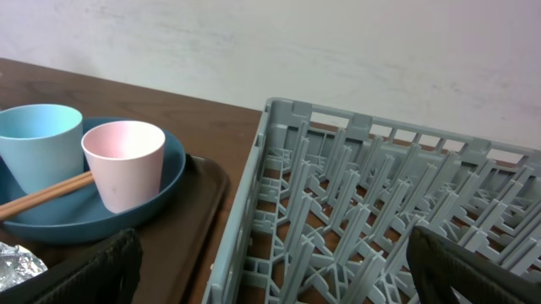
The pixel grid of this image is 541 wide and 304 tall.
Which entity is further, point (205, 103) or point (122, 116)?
point (205, 103)

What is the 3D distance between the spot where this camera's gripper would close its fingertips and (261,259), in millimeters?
178

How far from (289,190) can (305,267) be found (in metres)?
0.148

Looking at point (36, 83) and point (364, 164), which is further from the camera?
point (36, 83)

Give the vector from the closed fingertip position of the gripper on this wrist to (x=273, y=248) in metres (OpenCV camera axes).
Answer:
(0.006, 0.064, 0.180)

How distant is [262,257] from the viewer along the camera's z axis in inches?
10.90

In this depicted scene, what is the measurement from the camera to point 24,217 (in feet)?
0.879

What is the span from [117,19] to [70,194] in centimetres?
40.8

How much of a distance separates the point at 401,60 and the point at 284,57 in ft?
0.744

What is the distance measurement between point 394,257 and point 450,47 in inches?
17.32

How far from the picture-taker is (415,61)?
1.728 feet

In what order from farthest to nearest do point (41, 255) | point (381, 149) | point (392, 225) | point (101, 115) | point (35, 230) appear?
1. point (101, 115)
2. point (381, 149)
3. point (392, 225)
4. point (41, 255)
5. point (35, 230)

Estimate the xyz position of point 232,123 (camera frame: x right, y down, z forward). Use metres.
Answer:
(-0.070, -0.053, 0.535)

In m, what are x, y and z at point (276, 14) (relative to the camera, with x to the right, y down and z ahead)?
(0.017, -0.256, 0.512)

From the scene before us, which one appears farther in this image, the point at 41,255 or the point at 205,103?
the point at 205,103

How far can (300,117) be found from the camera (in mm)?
394

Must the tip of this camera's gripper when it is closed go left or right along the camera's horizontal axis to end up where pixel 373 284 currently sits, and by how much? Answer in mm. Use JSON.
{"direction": "right", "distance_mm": 79}

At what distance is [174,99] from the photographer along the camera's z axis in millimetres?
585

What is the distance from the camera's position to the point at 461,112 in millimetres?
566

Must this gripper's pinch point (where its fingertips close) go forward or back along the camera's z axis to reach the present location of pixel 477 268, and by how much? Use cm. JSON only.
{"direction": "back", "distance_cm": 2.9}

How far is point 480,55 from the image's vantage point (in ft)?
1.674

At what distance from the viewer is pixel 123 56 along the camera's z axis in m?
0.582

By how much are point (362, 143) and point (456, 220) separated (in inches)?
6.66

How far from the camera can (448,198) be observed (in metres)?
0.271

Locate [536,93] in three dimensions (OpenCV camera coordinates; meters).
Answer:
(0.525, -0.113, 0.533)

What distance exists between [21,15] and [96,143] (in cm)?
52.1

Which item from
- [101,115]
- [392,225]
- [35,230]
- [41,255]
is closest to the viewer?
[35,230]
